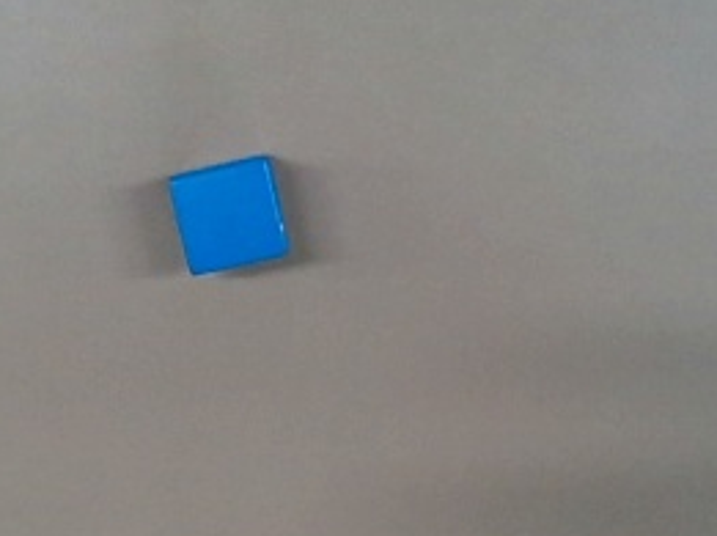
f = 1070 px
distance camera the surface at (287,452)
(A) 5in
(B) 11in
(C) 23in
-> (C)
Has the surface at (317,303) got more than 50in of space between it and the camera?
(A) No
(B) Yes
-> (A)
Estimate the camera's range to the surface at (592,361).
(A) 11in
(B) 23in
(C) 47in
-> (B)
How far from the camera would you say the surface at (31,386) is?
(A) 37in
(B) 22in
(C) 13in
-> (B)
Calculate the distance from the surface at (592,361) to the surface at (287,452).
(A) 7in
(B) 3in
-> (A)
How much distance separates the camera from the surface at (190,463)?
(A) 23in
(B) 12in
-> (A)
